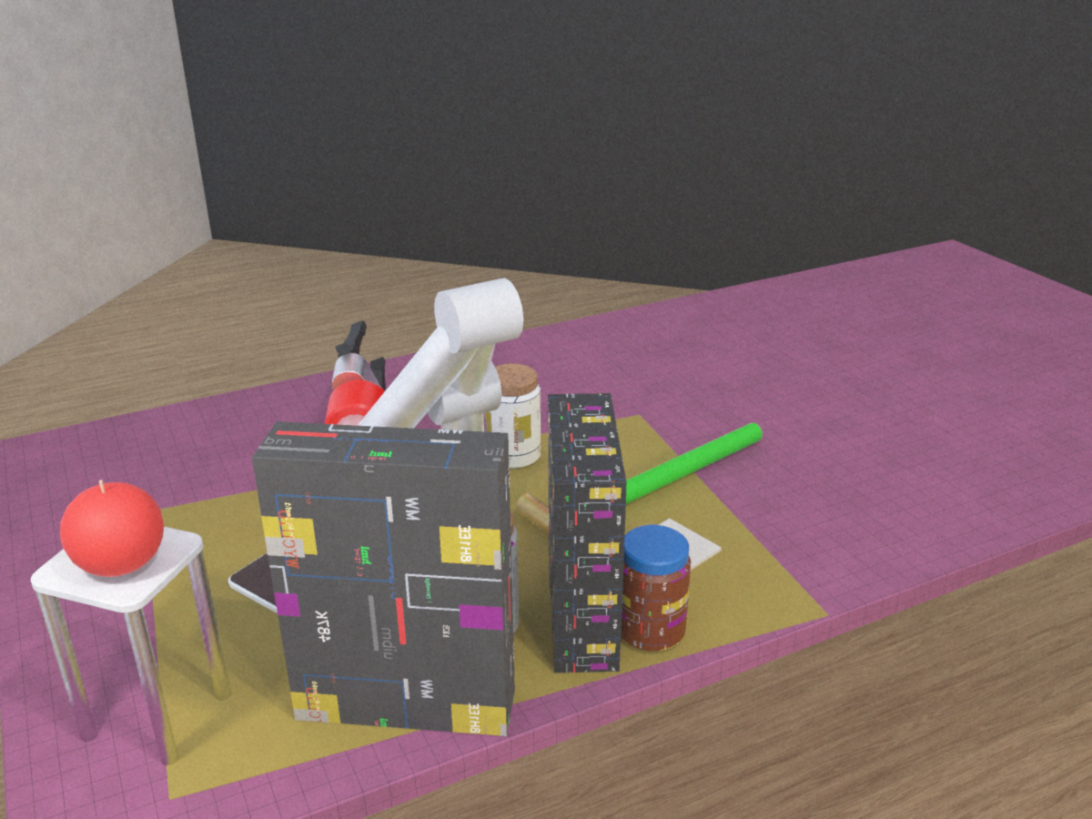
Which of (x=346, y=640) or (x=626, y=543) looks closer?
(x=346, y=640)

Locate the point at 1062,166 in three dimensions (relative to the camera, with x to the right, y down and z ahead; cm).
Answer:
(172.2, -80.9, 349.3)

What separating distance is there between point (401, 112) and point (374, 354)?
108.3cm

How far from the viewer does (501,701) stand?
887 mm

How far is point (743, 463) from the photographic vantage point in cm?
129.5

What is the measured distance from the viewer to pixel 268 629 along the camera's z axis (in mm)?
1030

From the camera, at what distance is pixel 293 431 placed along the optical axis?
2.706 ft

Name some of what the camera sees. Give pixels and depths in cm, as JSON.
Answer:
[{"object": "box", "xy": [391, 573], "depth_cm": 83.2}]

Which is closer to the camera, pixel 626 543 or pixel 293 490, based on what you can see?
pixel 293 490

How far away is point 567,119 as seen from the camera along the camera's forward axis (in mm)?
3893

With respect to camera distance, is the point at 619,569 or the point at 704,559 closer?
the point at 619,569

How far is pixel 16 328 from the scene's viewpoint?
3558 mm

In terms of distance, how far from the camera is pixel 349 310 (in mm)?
3901

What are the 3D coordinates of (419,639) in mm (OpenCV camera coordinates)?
(-104, 189, 863)

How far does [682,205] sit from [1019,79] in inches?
46.86

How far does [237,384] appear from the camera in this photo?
3386 millimetres

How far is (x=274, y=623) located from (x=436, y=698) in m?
0.23

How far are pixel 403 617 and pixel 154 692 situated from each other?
0.682ft
